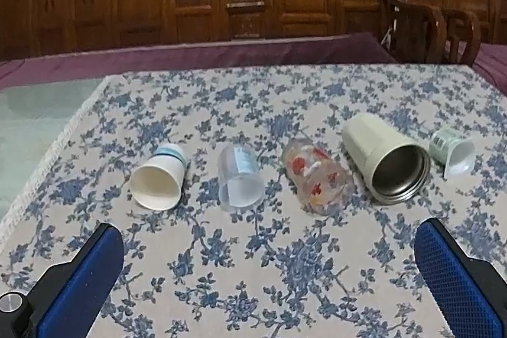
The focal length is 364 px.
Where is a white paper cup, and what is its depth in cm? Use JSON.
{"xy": [159, 179], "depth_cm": 44.9}
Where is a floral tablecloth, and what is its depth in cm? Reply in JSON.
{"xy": [271, 288], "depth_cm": 35.3}
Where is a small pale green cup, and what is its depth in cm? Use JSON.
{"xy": [451, 150], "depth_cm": 48.7}
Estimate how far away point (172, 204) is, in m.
0.46
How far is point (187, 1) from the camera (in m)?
1.46
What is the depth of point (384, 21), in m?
1.44
